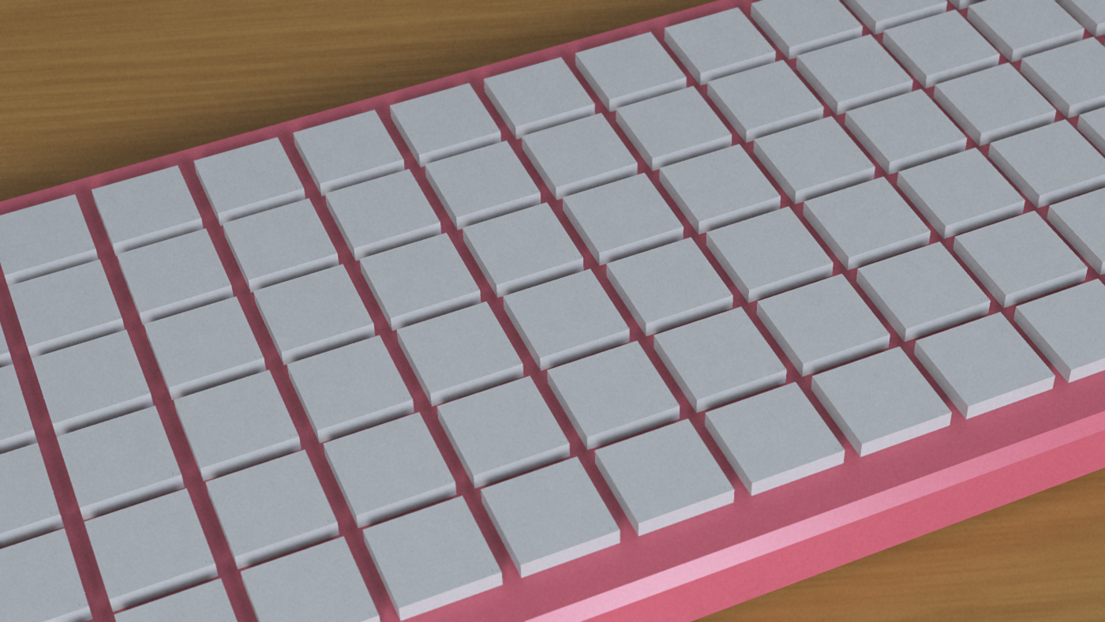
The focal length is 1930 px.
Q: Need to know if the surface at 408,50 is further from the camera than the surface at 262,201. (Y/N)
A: Y
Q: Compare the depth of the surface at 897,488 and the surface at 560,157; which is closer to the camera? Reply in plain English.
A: Looking at the surface at 897,488 and the surface at 560,157, what sits nearer the lens is the surface at 897,488.
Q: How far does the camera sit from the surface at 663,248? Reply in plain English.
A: The camera sees the surface at 663,248 at a depth of 33.1 centimeters.
